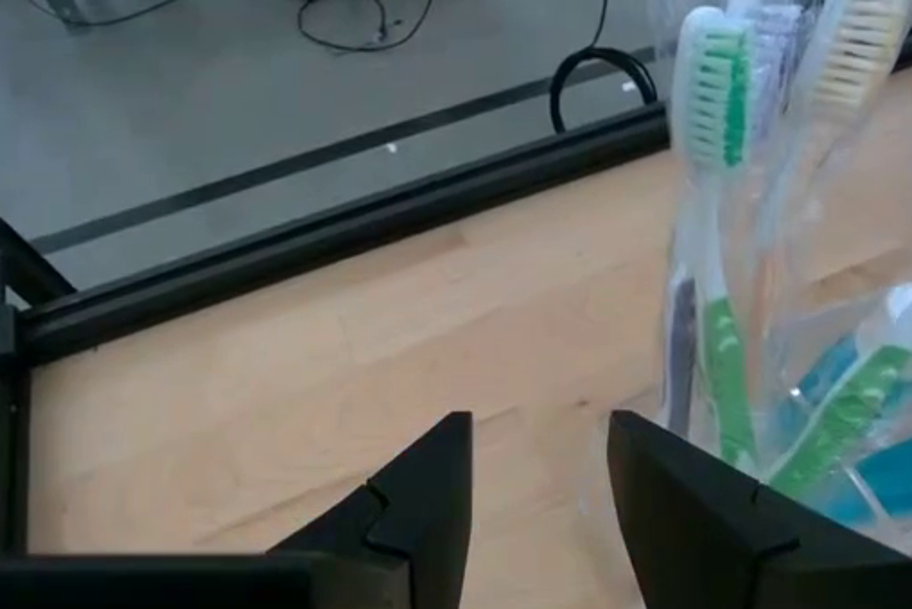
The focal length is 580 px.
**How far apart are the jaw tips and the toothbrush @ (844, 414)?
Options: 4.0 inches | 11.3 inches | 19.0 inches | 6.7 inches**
4.0 inches

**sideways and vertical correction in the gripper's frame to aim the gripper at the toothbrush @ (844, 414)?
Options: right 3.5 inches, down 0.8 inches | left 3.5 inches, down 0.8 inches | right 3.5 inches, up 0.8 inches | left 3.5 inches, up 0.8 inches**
right 3.5 inches, down 0.8 inches

